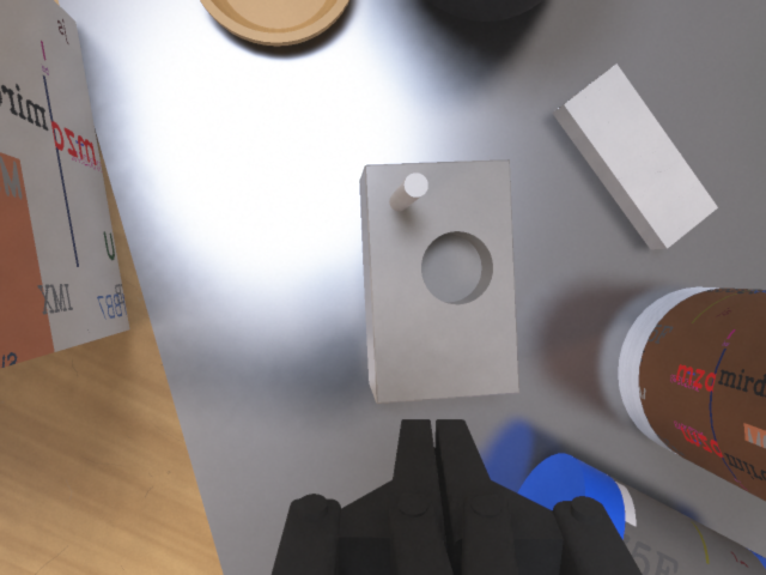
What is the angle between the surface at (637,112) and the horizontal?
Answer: roughly 0 degrees
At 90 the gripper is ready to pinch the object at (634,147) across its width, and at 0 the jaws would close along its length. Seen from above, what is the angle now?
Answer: roughly 52 degrees
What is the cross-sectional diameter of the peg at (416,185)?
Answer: roughly 6 millimetres
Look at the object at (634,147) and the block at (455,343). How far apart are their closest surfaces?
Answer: roughly 36 millimetres
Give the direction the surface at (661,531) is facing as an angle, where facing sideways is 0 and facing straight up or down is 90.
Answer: roughly 43 degrees
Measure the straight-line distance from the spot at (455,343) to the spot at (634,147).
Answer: roughly 101 millimetres
